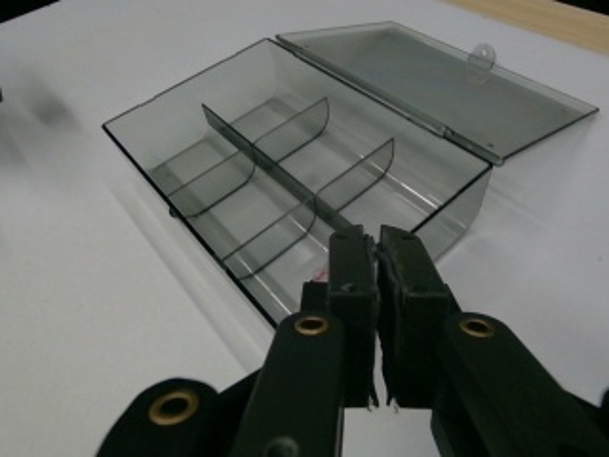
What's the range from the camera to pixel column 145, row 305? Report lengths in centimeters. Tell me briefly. Pixel column 145, row 305 lies at roughly 22.5 centimetres from the camera.
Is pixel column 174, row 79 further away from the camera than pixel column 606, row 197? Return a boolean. true
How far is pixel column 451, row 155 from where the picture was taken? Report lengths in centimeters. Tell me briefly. Pixel column 451, row 155 appears at a camera distance of 20.5 centimetres.
